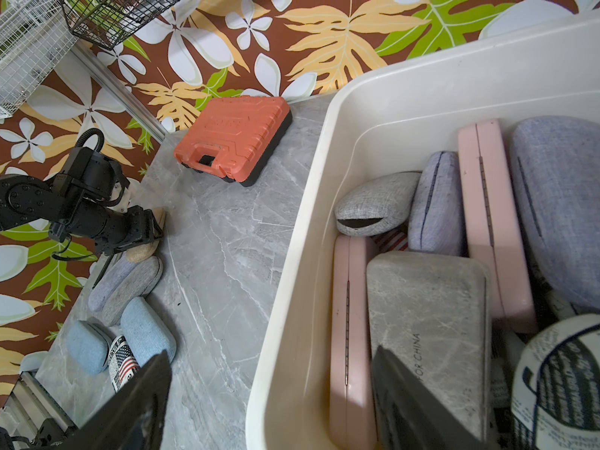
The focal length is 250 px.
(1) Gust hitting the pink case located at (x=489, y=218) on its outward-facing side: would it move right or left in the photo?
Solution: left
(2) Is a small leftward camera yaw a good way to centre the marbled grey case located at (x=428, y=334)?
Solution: no
